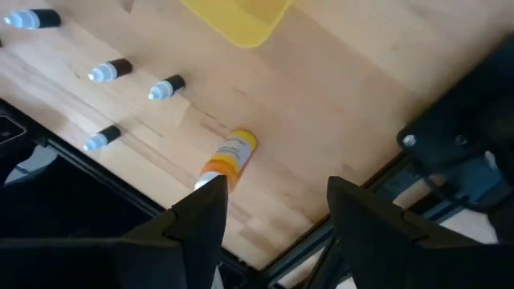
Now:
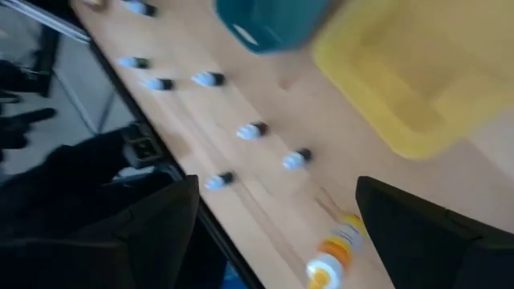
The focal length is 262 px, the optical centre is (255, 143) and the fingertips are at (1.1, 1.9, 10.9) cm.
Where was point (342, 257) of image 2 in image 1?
[226, 170]
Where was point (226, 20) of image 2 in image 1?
out of view
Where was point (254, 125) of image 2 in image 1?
[109, 63]
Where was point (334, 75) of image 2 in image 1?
out of view
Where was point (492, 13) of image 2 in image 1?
out of view
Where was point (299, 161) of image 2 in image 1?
[167, 89]
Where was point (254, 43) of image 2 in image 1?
out of view
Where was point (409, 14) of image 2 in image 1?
out of view
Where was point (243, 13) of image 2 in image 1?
out of view
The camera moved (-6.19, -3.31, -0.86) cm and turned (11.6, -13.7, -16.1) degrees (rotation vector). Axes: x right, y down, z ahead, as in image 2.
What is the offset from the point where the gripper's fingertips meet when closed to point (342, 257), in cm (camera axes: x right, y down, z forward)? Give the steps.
Same point in image 1: (226, 170)
Lens distortion: small
Without the rotation = (226, 170) rotated by (-11.6, 13.7, 16.1) degrees = (274, 224)
Parallax in x = 274 - 342 = -68 px
Pixels from centre = 274 - 255 = 19 px
Depth = (focal length * move right - pixels from centre * move ahead) / parallax = (262 * (-6.19) - 19 * (-0.86)) / (-68) = (-1621.78 - (-16.34)) / (-68) = -1605.44 / (-68) = 23.6 cm
Right of the camera = (x - centre x) * depth / focal length = (342 - 255) * 23.6 / 262 = 7.8 cm
Down from the camera = (y - centre y) * depth / focal length = (257 - 143) * 23.6 / 262 = 10.3 cm
From the fingertips = (right, down, depth) - fingertips = (7.8, 10.3, 23.6) - (1.1, 1.9, 10.9) = (6.7, 8.4, 12.7) cm
Between the fingers? no
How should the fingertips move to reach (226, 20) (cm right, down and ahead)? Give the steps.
Same point in image 1: out of view, so can't triangulate
Estimated depth ~ 27.7 cm
Right of the camera ~ -3.2 cm
Down from the camera ~ -13.1 cm
From the fingertips = (right, down, depth) - fingertips = (-3.2, -13.1, 27.7) - (1.1, 1.9, 10.9) = (-4.3, -15.0, 16.8) cm
Between the fingers? no
